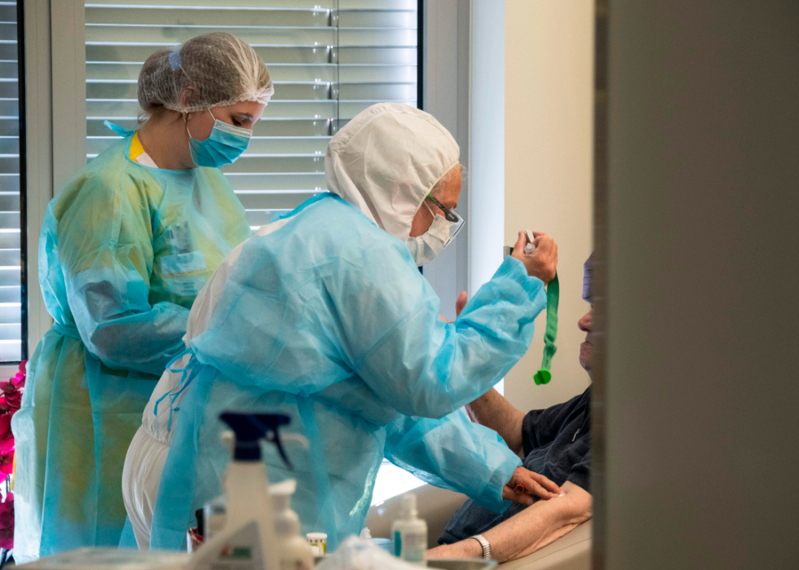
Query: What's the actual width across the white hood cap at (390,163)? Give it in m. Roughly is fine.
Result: 0.20 m.
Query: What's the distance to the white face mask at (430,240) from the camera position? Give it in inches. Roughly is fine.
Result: 74 in.
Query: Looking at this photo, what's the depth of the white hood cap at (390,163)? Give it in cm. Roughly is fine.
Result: 177 cm.
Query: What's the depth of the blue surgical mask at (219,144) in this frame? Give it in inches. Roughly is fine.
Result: 87 in.
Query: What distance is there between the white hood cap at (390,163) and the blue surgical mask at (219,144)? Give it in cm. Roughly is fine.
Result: 58 cm.
